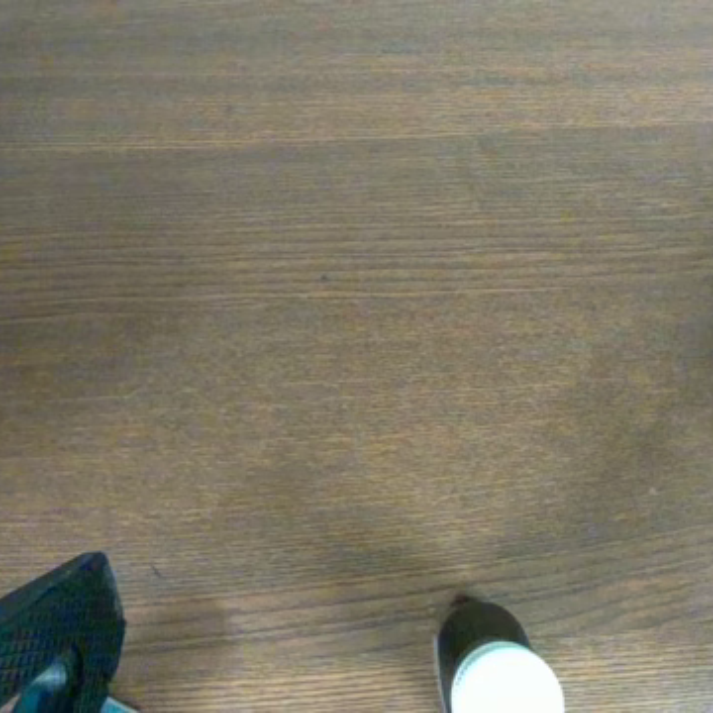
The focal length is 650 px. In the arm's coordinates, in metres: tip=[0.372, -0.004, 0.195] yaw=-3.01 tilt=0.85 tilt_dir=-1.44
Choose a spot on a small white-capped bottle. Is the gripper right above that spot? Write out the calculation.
Small white-capped bottle: at (498, 680)
Going straight down, the gripper lands at: (428, 611)
Offset right in the picture ≈ 0.020 m
Offset up in the picture ≈ -0.019 m
Picture right, in the arm's axes = (cos(yaw), sin(yaw)) = (cos(-3.01), sin(-3.01)) = (-0.991, -0.131)
Picture up, in the arm's axes = (-sin(yaw), cos(yaw)) = (0.131, -0.991)
Move = offset right * picture right + offset up * picture up = 0.020 * (-0.991, -0.131) + (-0.019) * (0.131, -0.991) = (-0.022, 0.016) m
Target = tip + move = (0.372, -0.004) + (-0.022, 0.016) = (0.350, 0.012) m
Distance to move = sqrt((-0.022)^2 + 0.016^2) = 0.027 m
Lined up (within 0.02 m)? 0.027 >= 0.02, so no
